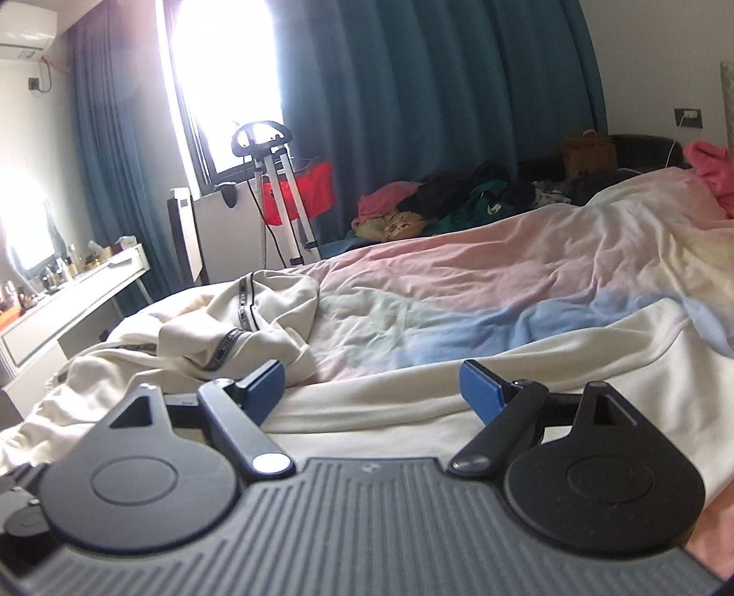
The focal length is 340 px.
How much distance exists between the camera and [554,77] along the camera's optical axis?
1.425 meters

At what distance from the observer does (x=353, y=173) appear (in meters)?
1.625

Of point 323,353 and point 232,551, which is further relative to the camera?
point 323,353

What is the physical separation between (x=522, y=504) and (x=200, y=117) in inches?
85.54

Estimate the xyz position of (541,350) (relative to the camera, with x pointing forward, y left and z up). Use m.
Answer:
(0.312, -0.168, -0.066)

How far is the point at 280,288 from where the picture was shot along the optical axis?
0.659 meters

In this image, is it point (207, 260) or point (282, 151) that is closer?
point (282, 151)

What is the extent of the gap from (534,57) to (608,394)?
198.9cm

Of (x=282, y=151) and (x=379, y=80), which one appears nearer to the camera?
(x=282, y=151)

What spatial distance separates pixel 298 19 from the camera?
1.299 meters

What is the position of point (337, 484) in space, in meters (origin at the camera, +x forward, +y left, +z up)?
(0.051, 0.006, -0.034)

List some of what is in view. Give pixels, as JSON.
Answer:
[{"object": "pink blanket", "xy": [716, 165]}]

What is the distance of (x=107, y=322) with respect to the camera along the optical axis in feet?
5.306

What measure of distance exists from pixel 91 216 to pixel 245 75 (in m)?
1.291

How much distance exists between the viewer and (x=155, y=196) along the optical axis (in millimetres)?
1689

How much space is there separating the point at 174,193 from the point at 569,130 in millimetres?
1943

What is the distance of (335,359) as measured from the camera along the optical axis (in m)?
0.436

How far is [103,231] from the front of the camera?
161.0 centimetres
